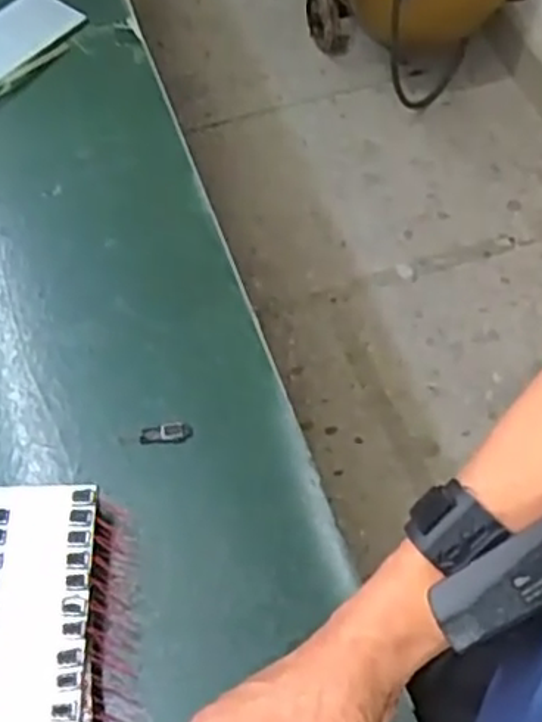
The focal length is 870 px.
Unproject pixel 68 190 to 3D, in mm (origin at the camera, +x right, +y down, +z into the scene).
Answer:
(-189, -157, 813)

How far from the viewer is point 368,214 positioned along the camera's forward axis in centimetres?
176.0

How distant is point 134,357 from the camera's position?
72.5cm

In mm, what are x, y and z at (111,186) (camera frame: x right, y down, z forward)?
(-149, -161, 813)

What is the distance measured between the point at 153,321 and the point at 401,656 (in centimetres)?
41.2

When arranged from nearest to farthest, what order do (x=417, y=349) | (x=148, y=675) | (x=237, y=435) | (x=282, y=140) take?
(x=148, y=675), (x=237, y=435), (x=417, y=349), (x=282, y=140)

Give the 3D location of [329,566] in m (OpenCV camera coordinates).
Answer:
(0.042, 0.150, 0.626)

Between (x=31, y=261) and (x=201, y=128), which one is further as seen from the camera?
(x=201, y=128)

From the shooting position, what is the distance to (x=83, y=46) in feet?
2.971

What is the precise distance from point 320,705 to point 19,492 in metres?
0.316

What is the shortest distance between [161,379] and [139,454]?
0.070 m

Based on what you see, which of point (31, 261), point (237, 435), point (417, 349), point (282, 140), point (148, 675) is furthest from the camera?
point (282, 140)

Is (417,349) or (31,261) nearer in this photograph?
(31,261)

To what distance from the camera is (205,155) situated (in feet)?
5.891

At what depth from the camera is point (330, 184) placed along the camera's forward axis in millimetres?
1773

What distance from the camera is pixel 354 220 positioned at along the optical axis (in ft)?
5.745

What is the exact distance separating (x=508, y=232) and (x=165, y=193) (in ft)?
3.698

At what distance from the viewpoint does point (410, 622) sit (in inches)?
15.61

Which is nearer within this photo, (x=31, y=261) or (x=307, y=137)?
(x=31, y=261)

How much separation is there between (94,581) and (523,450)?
0.330m

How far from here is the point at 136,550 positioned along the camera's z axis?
632mm

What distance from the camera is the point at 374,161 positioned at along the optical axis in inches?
71.56

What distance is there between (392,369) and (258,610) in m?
0.997
